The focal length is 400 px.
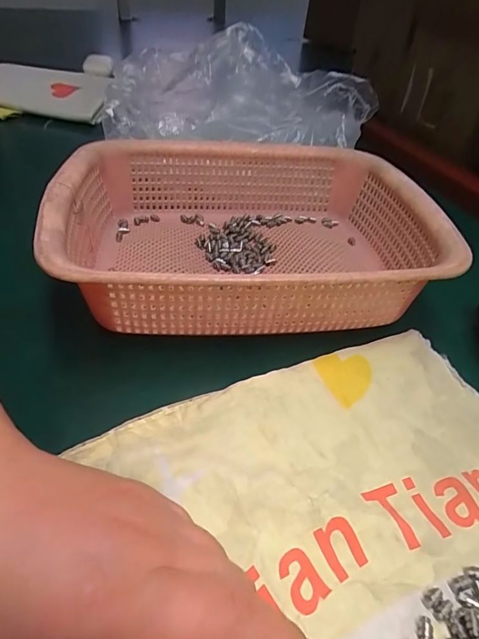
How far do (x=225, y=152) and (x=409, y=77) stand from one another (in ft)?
1.347

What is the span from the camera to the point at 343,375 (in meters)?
0.275

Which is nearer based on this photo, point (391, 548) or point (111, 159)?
point (391, 548)

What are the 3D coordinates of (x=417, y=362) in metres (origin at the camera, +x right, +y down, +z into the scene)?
(0.131, 0.032, 0.292)

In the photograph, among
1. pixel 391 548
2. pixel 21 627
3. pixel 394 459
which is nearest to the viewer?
pixel 21 627

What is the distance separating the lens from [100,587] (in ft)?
0.394

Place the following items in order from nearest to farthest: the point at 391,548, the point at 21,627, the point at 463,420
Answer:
the point at 21,627, the point at 391,548, the point at 463,420

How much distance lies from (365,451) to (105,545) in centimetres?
16.6

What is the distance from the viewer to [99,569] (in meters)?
0.123

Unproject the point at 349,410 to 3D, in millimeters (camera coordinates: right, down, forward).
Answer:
(72, 59, 260)

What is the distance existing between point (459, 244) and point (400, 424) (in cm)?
13.1

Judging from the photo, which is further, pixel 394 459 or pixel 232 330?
pixel 232 330

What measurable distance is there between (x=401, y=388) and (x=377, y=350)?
1.31 inches

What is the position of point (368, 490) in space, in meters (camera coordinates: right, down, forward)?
(0.074, 0.098, 0.227)

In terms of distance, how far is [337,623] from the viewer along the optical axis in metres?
0.180

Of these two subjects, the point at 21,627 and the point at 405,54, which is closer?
the point at 21,627

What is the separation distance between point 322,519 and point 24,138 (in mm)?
737

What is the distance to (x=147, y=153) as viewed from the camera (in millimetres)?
376

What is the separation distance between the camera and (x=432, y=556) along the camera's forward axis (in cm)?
20.2

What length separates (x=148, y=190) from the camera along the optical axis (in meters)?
0.396

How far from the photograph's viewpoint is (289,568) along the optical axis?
0.638ft

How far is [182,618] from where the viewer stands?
0.390ft

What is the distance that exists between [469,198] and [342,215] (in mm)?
172
